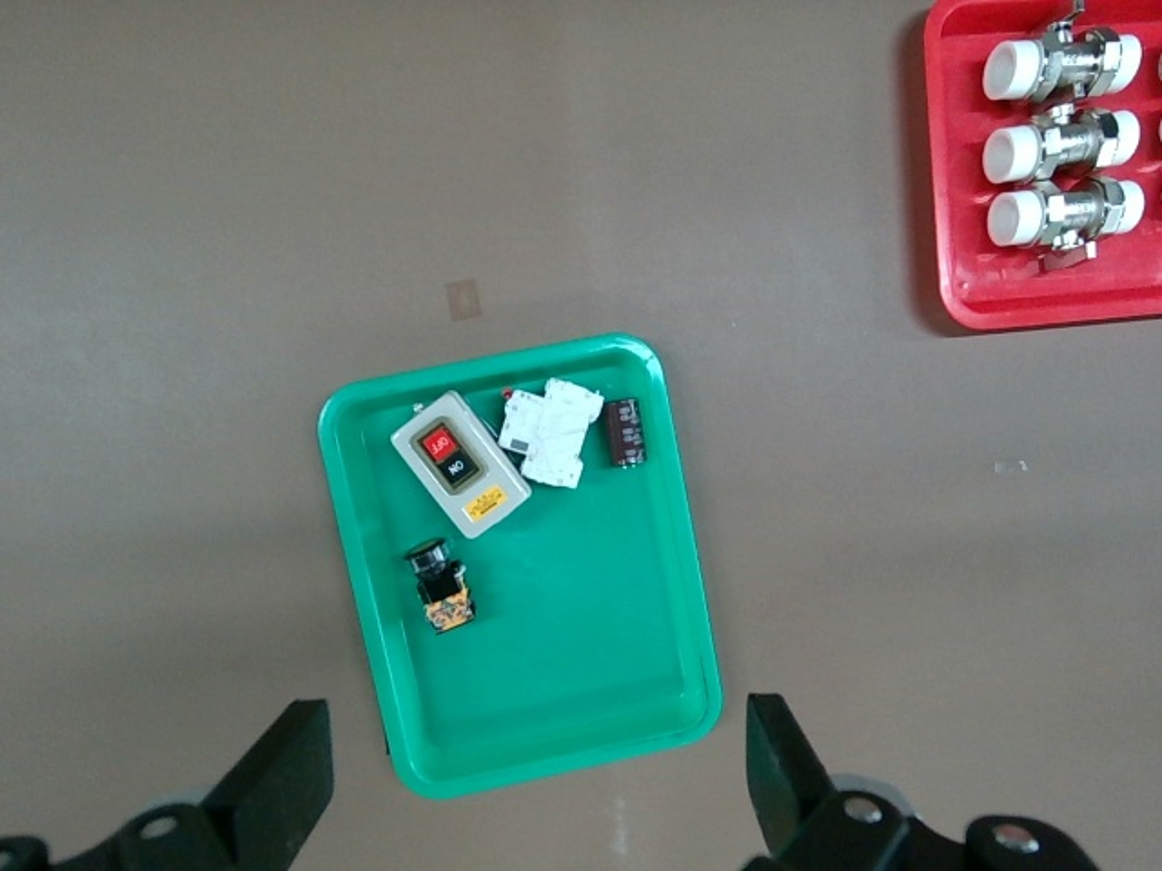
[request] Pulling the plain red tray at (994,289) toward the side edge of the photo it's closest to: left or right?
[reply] Right
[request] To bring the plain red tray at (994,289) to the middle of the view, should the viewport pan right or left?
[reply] Right
